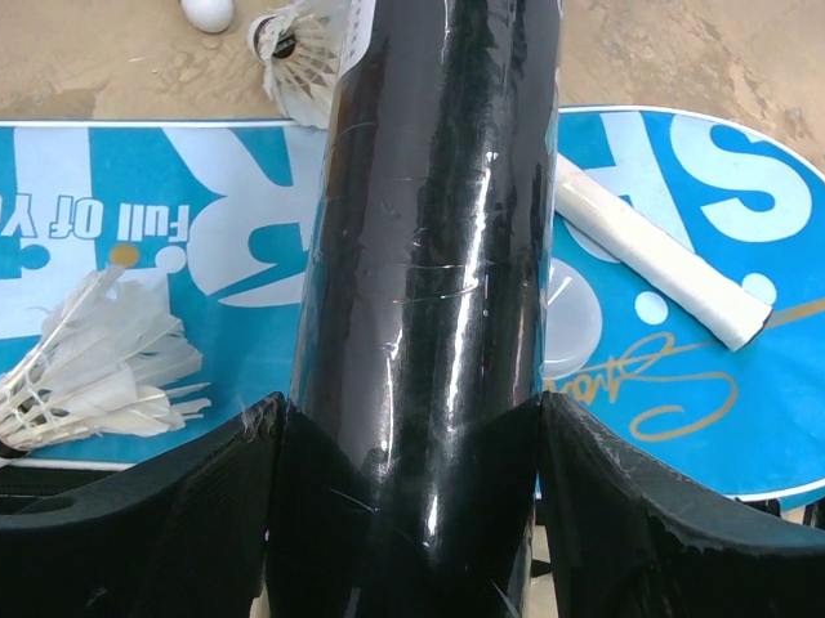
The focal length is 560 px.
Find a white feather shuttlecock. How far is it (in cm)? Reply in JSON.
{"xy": [294, 37], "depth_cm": 30.3}
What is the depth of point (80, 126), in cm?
25.2
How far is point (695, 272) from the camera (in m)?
0.290
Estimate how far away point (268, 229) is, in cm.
26.4
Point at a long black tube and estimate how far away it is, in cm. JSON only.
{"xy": [401, 524], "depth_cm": 10.5}
